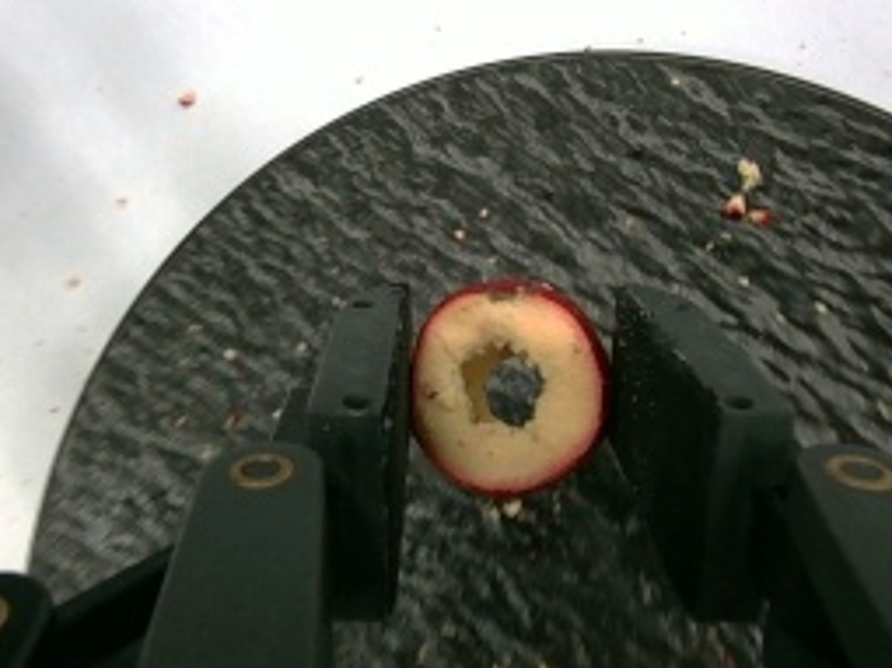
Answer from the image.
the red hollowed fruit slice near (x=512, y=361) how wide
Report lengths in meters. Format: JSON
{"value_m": 0.021}

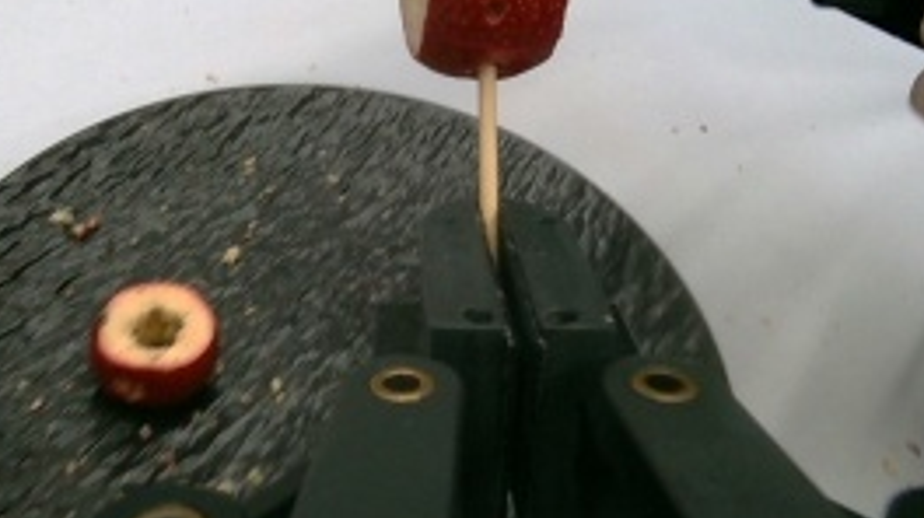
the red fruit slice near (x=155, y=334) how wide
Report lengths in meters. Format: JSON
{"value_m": 0.028}

